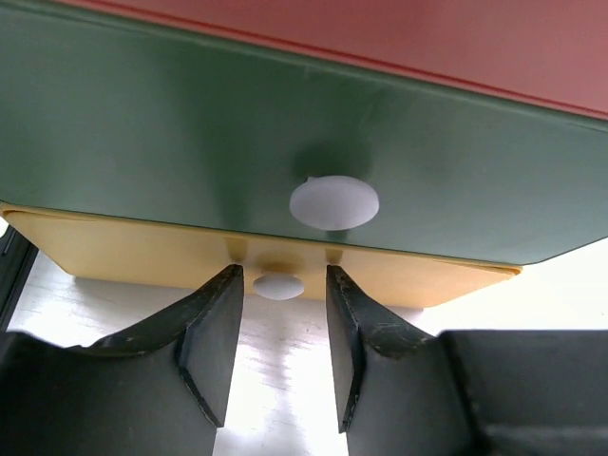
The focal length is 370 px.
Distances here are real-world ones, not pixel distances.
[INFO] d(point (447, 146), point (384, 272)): 8 centimetres
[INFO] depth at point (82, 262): 15 centimetres
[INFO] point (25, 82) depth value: 7 centimetres
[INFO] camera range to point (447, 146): 8 centimetres
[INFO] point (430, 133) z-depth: 7 centimetres
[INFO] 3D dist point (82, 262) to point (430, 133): 14 centimetres
